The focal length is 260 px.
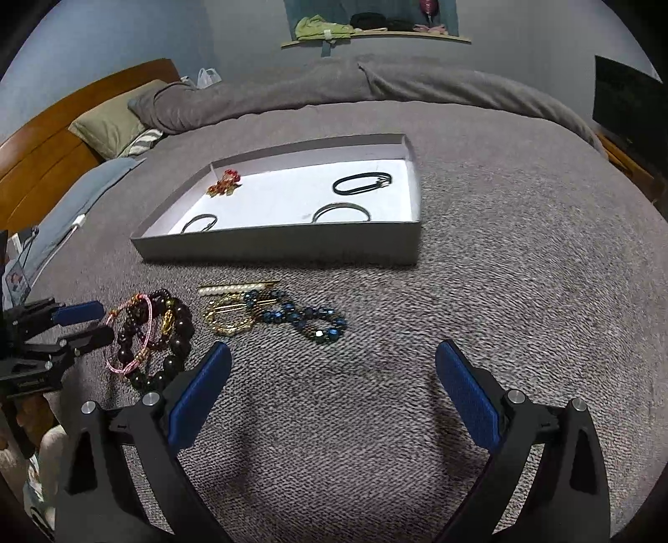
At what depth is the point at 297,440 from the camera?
113 mm

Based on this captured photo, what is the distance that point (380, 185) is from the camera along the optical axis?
0.813 feet

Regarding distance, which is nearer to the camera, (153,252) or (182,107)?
(153,252)

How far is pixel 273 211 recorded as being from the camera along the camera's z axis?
0.256m

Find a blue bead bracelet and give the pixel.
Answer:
(309,319)

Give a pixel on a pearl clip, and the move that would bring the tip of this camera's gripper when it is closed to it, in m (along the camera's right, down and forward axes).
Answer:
(225, 289), offset (-0.080, -0.025, 0.052)

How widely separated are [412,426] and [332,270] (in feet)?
0.371

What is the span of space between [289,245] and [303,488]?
0.154 meters

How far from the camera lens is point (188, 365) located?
14.3 cm

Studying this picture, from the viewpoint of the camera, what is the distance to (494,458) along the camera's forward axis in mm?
43

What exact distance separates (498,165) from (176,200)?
1.419ft

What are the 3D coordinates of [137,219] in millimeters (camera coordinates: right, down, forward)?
(-333, -93, 342)

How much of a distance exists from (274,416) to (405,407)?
0.070 metres

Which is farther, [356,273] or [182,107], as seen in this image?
[182,107]

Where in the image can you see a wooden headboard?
(46,146)

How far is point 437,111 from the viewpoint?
0.477 metres

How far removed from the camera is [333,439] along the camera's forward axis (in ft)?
0.366

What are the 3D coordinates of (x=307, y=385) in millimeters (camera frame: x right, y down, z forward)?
(-13, 60, 129)

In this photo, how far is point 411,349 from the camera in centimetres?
13.0

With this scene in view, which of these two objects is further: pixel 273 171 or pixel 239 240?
pixel 273 171
